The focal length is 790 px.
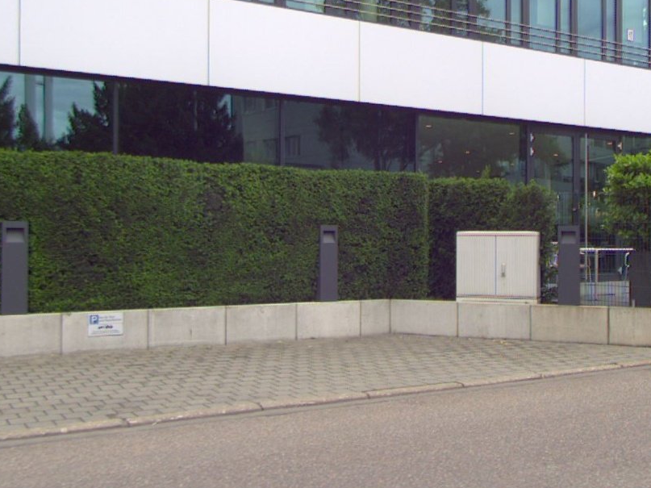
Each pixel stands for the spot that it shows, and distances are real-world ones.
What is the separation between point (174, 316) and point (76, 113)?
933 inches

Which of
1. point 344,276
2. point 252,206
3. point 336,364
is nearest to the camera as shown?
point 336,364

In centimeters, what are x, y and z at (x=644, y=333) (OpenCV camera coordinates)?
(402, 108, 987)

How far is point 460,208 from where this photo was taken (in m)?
11.8

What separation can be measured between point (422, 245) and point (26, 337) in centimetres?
536

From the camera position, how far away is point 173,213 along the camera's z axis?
9791 mm

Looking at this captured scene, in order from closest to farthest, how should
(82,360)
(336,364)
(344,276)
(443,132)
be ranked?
(336,364) < (82,360) < (344,276) < (443,132)

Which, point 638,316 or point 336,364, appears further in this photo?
point 638,316

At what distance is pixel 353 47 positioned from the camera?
13.5 m

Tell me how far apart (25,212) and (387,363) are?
4.35m

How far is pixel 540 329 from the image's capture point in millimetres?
10407

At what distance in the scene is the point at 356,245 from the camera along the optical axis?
435 inches

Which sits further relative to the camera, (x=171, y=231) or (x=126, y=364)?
(x=171, y=231)

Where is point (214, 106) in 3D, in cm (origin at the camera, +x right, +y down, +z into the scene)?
(-435, -521, 3154)

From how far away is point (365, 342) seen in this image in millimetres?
9750

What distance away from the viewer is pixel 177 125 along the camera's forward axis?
2972 centimetres

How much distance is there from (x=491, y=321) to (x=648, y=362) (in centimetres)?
247

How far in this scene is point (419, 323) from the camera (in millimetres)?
11091

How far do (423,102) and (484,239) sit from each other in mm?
4166

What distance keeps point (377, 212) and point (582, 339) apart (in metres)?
3.22

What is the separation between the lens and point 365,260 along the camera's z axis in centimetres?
1120

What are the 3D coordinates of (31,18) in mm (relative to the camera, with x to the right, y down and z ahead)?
(-4028, -2965, 11005)

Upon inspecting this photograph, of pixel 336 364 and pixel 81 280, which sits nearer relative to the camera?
pixel 336 364
